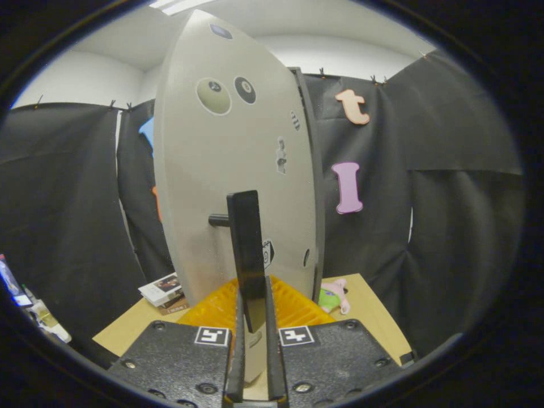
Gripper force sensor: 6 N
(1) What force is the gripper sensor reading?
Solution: 6 N
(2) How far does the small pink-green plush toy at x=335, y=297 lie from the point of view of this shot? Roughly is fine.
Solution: 63 cm
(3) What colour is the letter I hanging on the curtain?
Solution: The letter I is pinkish purple.
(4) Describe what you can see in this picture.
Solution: A black gripper is in front of a pale grey door-like panel with stickers and a dark handle, standing on a wooden table with black curtains and colourful letters behind it.
